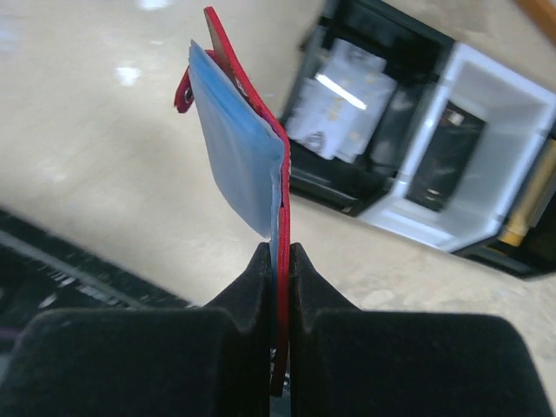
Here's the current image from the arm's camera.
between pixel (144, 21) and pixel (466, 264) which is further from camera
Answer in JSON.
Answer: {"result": "pixel (466, 264)"}
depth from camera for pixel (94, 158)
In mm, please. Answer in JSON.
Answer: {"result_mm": 342}
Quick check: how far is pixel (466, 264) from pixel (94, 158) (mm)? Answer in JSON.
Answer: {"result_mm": 453}
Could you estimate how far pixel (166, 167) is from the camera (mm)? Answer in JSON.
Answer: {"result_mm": 354}
